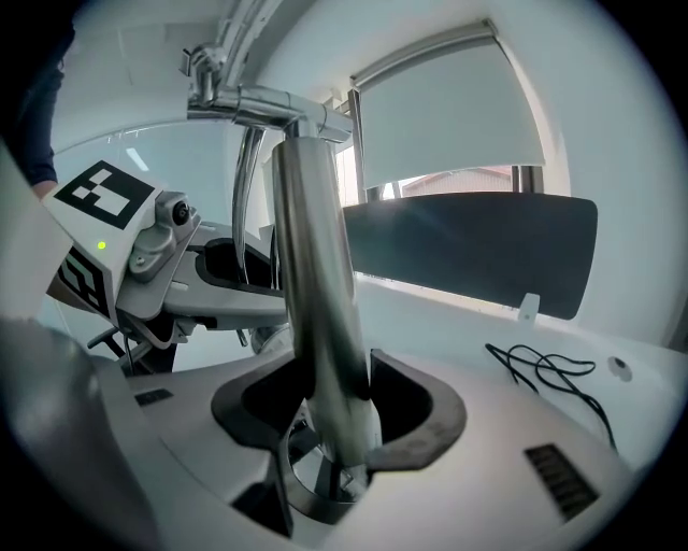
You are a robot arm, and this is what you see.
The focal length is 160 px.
**Where along the depth axis is the thick chrome pole at pixel (313, 292), counting from the camera?**
0.065 m

**Where along the depth axis is the spot at pixel (353, 307), counting from the camera?**
0.073 m

**Where along the depth axis is the spot at pixel (383, 219), counting from the camera?**
0.456 m

